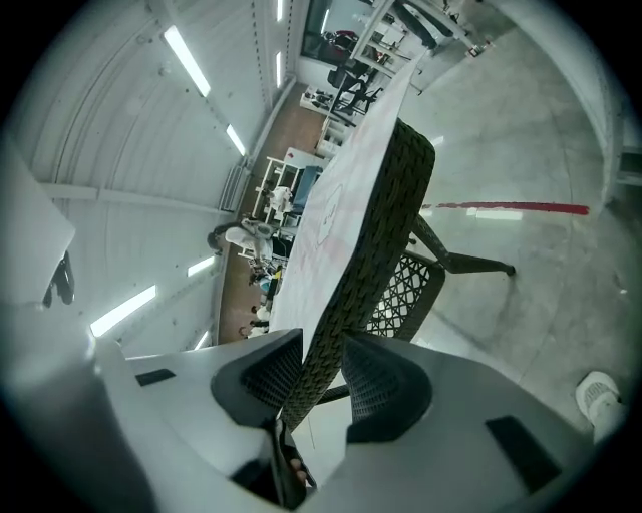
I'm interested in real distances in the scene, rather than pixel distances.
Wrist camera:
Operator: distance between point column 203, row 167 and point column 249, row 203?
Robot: 1.83 m.
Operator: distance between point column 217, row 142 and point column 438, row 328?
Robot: 4.28 m.
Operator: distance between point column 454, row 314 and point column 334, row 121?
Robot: 5.48 m.
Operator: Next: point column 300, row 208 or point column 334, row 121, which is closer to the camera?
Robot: Point column 300, row 208.
